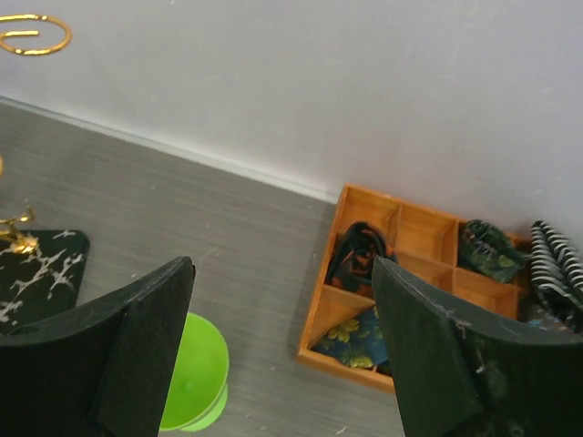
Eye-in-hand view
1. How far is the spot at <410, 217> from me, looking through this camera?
543 mm, roughly.
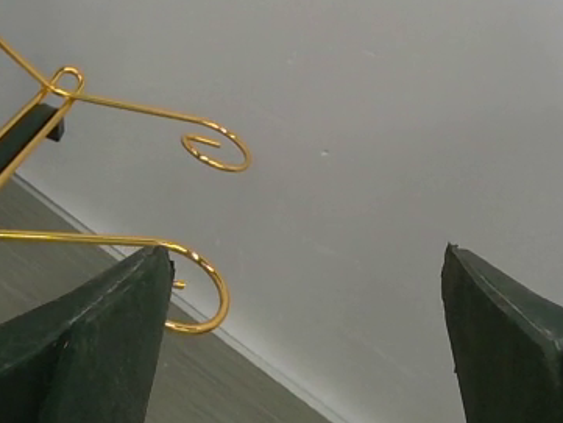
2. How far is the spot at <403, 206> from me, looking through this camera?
545 mm, roughly.
